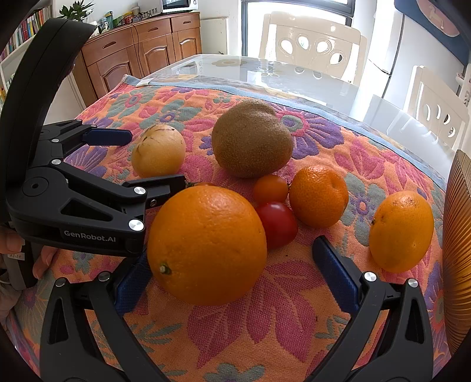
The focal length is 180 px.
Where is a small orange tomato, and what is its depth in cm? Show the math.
Position in the image: (270, 187)
Edge pixels: (253, 191), (288, 187)
Size in the image = √((288 - 253)² + (191 - 187)²) = 35 px
True size ≈ 2.3 cm
Depth = focal length · true size / size in the image = 180 · 2.3 / 35 = 11.8 cm
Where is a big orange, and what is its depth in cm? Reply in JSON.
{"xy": [206, 246], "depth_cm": 6.2}
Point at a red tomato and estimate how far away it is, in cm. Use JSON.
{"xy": [278, 220], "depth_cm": 9.6}
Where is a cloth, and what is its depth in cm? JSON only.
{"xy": [277, 333], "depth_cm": 7.7}
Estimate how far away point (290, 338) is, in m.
0.074
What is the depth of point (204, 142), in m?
0.168
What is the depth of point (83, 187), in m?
0.072
